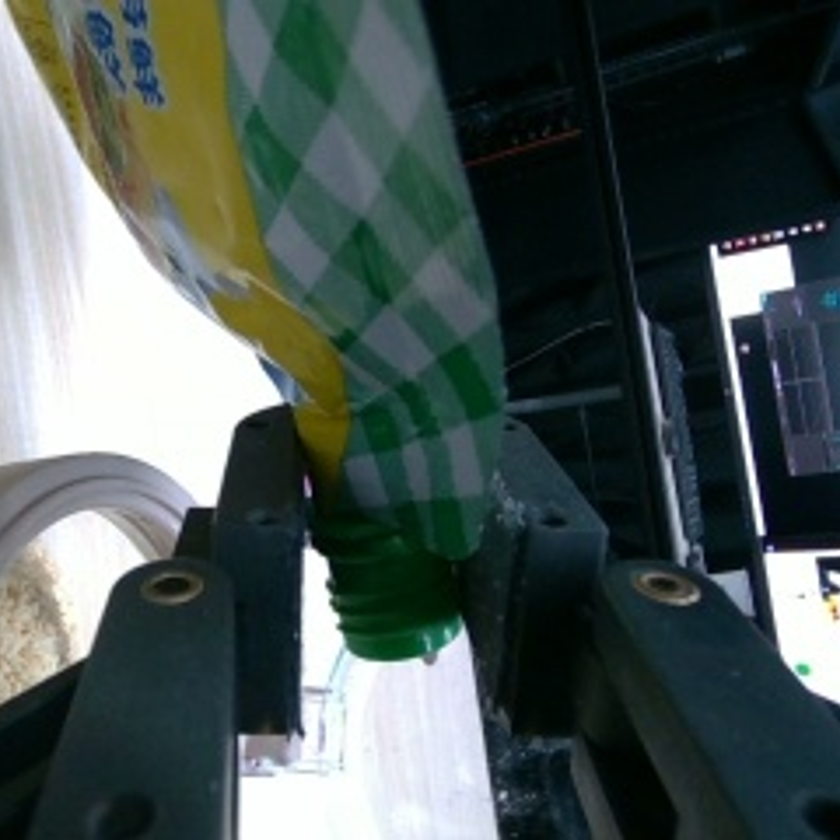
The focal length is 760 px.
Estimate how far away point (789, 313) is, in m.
1.548
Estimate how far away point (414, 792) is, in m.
0.454
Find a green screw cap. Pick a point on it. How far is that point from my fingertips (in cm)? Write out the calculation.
Where the fingertips would meet: at (370, 464), depth ≈ 11.2 cm
Green screw cap: at (390, 586), depth ≈ 9.0 cm
Ahead = object depth − fingertip depth = 9.0 − 11.2 = -2.2 cm
Right of the fingertips ≈ 0.1 cm
Down from the fingertips ≈ 1.3 cm
Distance = √(ahead² + right² + down²) = √((-2.2)² + 0.1² + 1.3²) = 2.6 cm
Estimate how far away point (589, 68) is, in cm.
117.2
